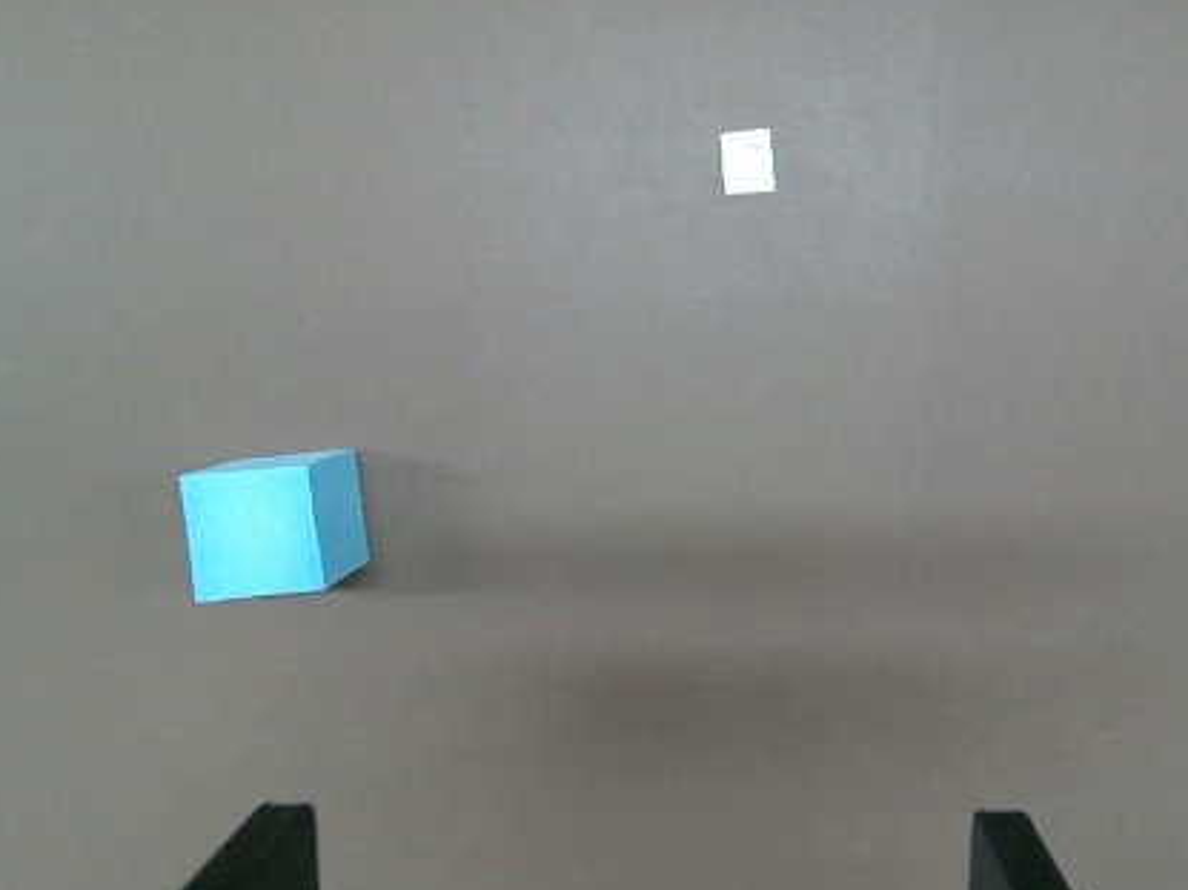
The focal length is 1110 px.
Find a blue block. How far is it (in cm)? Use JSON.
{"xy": [273, 522], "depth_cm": 49.7}
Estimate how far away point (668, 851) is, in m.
0.58
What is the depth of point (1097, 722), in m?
0.56
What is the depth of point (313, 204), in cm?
54.5
